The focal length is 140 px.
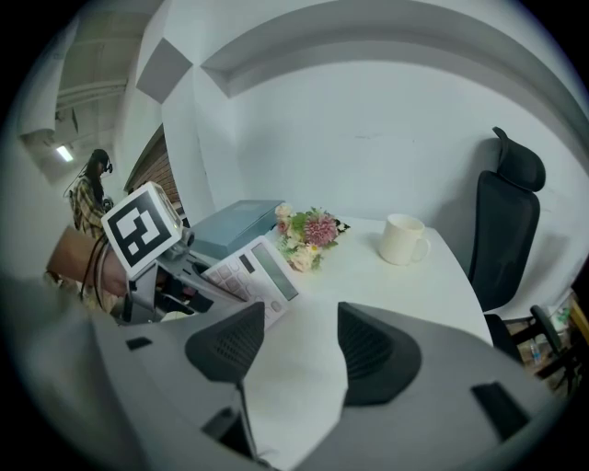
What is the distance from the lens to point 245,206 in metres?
0.531

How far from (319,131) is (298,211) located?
13.53 inches

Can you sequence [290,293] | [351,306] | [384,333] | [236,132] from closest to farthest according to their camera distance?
[384,333] → [351,306] → [290,293] → [236,132]

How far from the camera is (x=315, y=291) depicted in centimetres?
24.5

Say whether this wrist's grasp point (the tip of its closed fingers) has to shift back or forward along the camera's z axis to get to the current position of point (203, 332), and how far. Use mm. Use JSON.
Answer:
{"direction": "back", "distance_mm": 51}

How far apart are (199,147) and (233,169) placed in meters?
0.192

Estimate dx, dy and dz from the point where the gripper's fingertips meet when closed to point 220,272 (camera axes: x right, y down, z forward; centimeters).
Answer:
(-9.5, -0.1, 5.9)

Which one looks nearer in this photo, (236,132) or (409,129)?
(409,129)

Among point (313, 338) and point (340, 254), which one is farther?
point (340, 254)

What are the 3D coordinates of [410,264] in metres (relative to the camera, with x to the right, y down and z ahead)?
(0.261, 0.072, 0.264)

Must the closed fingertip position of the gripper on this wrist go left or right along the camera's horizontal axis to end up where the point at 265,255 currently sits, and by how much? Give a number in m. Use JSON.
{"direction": "left", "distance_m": 0.036}

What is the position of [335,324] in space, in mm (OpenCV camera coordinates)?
(58, 139, 186)

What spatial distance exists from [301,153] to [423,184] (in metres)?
0.474

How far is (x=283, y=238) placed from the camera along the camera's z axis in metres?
0.306

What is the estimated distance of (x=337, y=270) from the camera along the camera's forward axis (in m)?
0.283

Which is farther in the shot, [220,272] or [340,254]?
[340,254]

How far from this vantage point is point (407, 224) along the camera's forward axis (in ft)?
0.905

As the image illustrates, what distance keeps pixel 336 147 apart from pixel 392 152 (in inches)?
7.82

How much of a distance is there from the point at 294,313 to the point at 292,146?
564 millimetres

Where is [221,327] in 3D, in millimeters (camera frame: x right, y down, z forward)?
(-43, 53, 64)

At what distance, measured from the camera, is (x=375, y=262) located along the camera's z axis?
288 mm

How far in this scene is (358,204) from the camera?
0.512 metres

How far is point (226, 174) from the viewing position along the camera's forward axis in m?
0.591

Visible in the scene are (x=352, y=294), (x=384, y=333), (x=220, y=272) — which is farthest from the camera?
(x=352, y=294)

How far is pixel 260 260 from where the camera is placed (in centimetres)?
18.1

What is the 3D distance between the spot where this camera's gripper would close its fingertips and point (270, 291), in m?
0.087

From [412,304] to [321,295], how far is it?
0.166 meters
